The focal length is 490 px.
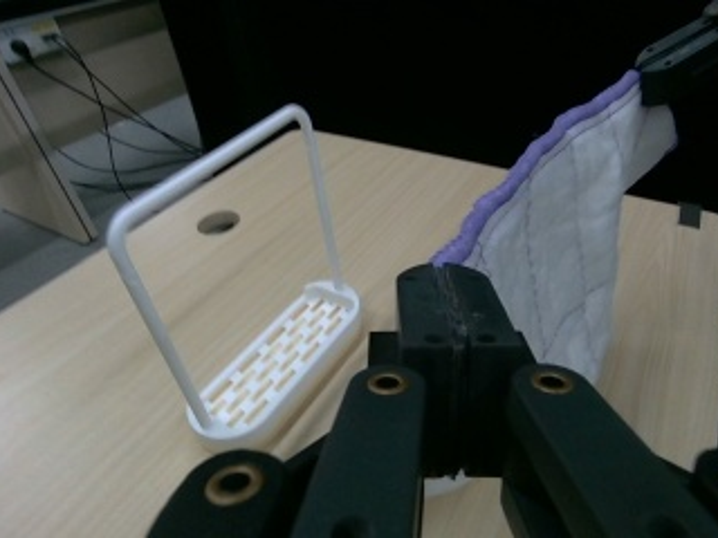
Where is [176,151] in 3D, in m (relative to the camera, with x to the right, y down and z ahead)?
(-0.796, -0.517, 2.205)

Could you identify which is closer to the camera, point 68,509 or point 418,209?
point 68,509

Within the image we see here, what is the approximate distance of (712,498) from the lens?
5.1 cm

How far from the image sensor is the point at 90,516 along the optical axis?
1.061 feet

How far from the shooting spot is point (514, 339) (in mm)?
79

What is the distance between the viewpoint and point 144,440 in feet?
1.189

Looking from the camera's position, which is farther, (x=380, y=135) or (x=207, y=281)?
(x=380, y=135)

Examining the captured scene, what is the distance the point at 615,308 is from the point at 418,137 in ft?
3.222

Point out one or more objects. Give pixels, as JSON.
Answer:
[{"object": "purple hem", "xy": [470, 236]}]

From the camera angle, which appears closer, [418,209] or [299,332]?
[299,332]

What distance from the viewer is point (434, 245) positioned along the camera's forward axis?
1.663ft

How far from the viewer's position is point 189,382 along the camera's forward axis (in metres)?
0.305

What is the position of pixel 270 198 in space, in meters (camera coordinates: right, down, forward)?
(-0.108, -0.087, 0.611)

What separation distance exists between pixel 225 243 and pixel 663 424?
0.444 metres

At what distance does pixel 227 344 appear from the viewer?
42.9 centimetres

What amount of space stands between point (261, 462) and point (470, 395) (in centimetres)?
3.6

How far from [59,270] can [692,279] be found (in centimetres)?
176.3

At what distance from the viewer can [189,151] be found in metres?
2.149
